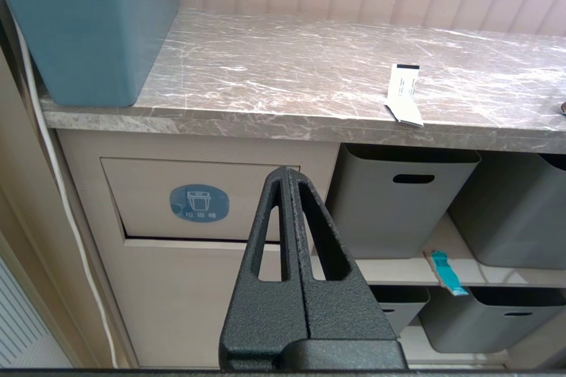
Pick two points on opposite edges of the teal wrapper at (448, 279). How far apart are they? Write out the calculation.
True size ≈ 11.7 cm
Edge pixels: (433, 251), (458, 296)
Size in the image = sqrt((458 - 433)^2 + (296 - 251)^2) = 51 px
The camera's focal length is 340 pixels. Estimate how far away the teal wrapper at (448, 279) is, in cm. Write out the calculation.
Distance = focal length * true size / size in the image = 340 * 11.7 / 51 = 78.0 cm
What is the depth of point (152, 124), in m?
0.436
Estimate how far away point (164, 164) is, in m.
0.526
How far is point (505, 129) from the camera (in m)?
0.455
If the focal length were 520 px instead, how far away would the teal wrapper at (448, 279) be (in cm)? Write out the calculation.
Distance = focal length * true size / size in the image = 520 * 11.7 / 51 = 119.3 cm
